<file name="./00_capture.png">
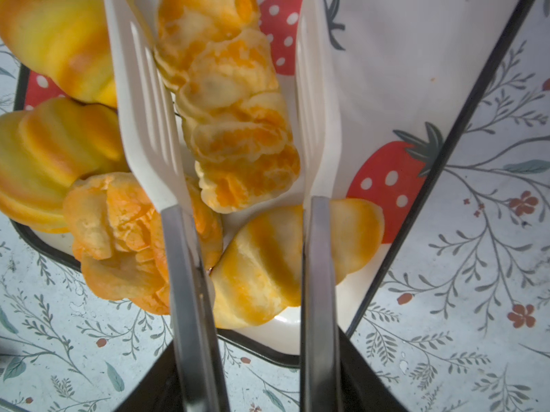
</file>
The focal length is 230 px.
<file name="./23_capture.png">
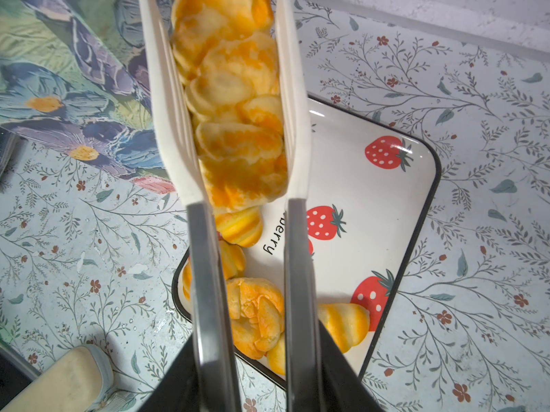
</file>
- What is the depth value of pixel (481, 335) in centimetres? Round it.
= 30
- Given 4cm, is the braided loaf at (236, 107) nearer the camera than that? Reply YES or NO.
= NO
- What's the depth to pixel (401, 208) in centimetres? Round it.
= 33
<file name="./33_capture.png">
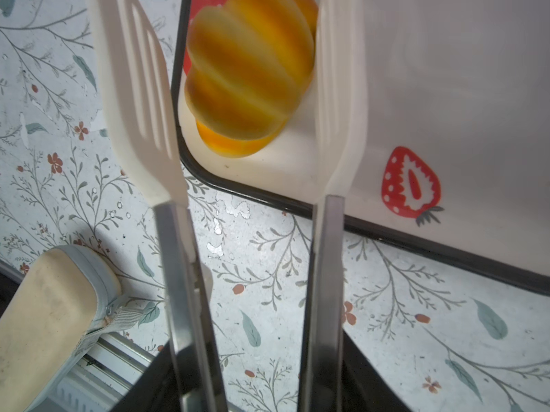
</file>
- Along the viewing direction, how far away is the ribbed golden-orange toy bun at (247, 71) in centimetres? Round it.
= 10
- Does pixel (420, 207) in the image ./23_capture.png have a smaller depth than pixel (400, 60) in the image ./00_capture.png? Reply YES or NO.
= NO
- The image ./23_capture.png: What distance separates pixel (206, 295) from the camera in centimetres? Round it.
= 7
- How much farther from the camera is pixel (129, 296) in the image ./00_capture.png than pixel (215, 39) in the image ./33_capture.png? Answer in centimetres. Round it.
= 2
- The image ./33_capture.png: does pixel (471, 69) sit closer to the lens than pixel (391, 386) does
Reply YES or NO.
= YES
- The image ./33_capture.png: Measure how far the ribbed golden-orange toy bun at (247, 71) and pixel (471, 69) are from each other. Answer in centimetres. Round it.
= 12
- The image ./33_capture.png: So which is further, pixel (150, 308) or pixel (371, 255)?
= pixel (150, 308)
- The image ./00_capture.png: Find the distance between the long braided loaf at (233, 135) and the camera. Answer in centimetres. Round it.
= 11
